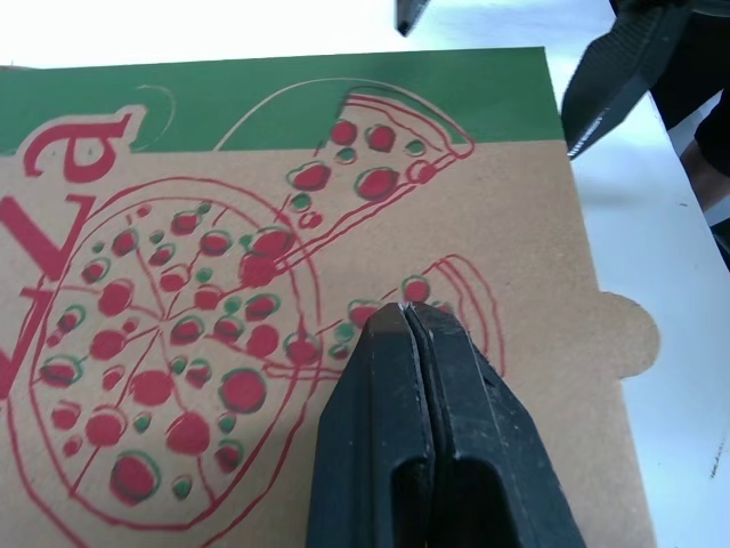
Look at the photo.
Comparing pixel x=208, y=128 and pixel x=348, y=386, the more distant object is pixel x=208, y=128.
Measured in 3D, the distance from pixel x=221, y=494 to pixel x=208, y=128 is 110 millimeters.
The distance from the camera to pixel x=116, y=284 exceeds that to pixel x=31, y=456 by 23 millimeters.
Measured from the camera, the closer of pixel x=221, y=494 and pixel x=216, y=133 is pixel x=221, y=494.
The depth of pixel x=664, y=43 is 139 millimeters.
